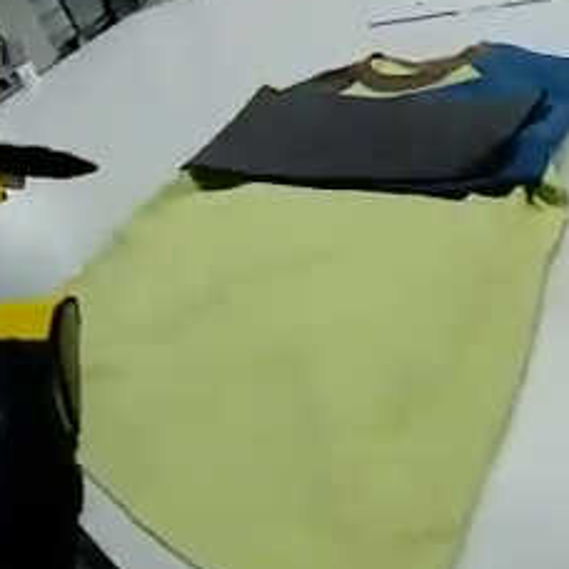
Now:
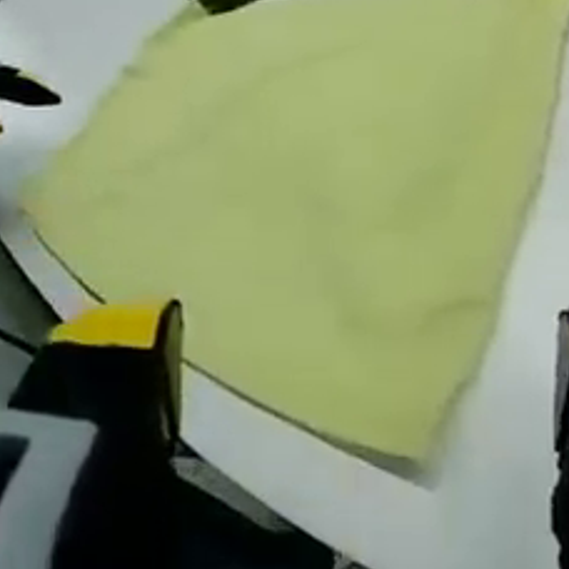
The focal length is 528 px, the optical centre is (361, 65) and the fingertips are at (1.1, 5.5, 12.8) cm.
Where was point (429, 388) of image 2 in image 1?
out of view
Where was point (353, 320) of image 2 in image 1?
[330, 534]
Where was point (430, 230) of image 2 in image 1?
[406, 457]
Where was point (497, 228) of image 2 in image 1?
[470, 460]
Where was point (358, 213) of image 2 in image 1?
[338, 432]
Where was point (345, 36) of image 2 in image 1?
[334, 239]
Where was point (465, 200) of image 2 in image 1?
[441, 431]
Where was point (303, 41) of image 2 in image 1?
[291, 237]
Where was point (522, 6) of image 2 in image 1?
[509, 227]
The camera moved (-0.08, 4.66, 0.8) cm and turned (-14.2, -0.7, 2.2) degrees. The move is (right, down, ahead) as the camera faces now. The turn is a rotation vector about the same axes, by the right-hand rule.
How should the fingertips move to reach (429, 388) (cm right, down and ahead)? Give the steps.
In image 1: out of view, so can't triangulate
Estimated depth ≈ 13.8 cm
Right of the camera ≈ 2.1 cm
Down from the camera ≈ 9.8 cm
From the fingertips = (right, down, depth) − fingertips = (2.1, 9.8, 13.8) − (1.1, 5.5, 12.8) = (1.0, 4.3, 1.0) cm
Between the fingers? no
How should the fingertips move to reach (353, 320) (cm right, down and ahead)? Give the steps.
In image 1: (330, 534)
Lens distortion: too large to triangulate
Estimated depth ≈ 16.9 cm
Right of the camera ≈ -0.3 cm
Down from the camera ≈ 8.9 cm
From the fingertips = (right, down, depth) − fingertips = (-0.3, 8.9, 16.9) − (1.1, 5.5, 12.8) = (-1.4, 3.4, 4.1) cm
Between the fingers? no
